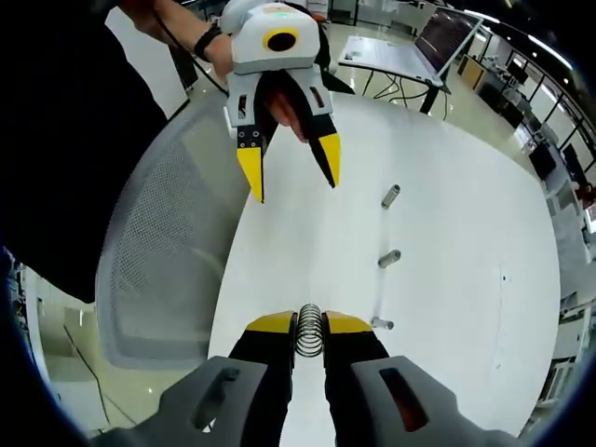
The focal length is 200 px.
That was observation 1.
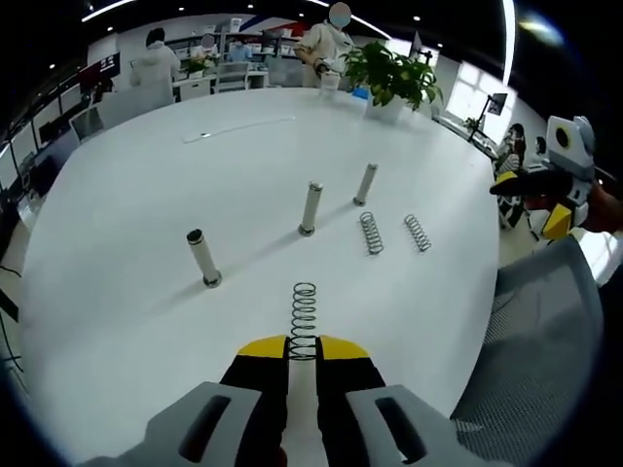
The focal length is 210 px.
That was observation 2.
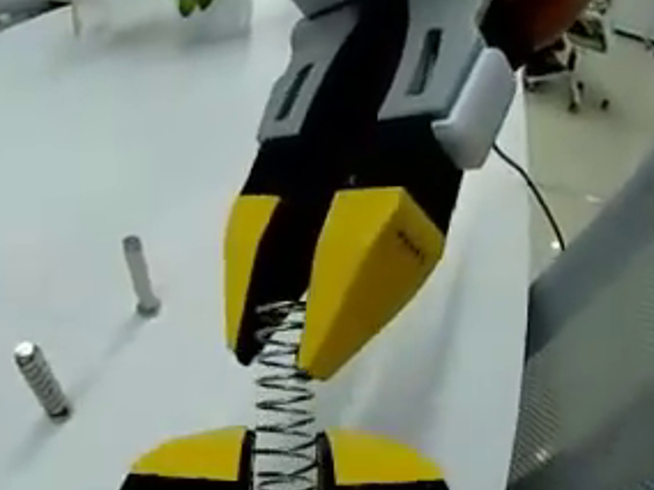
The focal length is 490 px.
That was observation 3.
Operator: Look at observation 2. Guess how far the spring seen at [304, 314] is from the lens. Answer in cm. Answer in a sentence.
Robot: It's about 15.6 cm away.
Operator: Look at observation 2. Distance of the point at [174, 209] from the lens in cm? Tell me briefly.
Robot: Maybe 21.0 cm.
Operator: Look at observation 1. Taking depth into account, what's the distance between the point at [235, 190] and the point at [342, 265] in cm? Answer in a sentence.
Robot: It comes to 24.9 cm.
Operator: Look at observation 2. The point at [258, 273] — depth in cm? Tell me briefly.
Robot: Roughly 17.4 cm from the viewpoint.
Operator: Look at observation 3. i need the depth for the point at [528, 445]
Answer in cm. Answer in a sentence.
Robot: It's about 28.2 cm away.
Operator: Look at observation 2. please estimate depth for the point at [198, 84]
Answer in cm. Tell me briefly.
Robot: Close to 174.5 cm.
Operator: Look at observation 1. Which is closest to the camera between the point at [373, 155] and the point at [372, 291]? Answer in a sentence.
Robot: The point at [372, 291] is in front.
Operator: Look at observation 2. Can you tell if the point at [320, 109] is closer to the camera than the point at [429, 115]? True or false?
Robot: True
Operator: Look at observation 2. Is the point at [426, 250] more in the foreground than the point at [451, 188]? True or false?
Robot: True
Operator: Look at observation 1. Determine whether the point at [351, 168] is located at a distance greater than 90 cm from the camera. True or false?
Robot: False
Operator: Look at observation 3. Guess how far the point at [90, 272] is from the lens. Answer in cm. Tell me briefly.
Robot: Roughly 32.7 cm.
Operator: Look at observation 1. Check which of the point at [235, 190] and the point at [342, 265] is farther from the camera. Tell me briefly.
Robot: Probably the point at [235, 190].
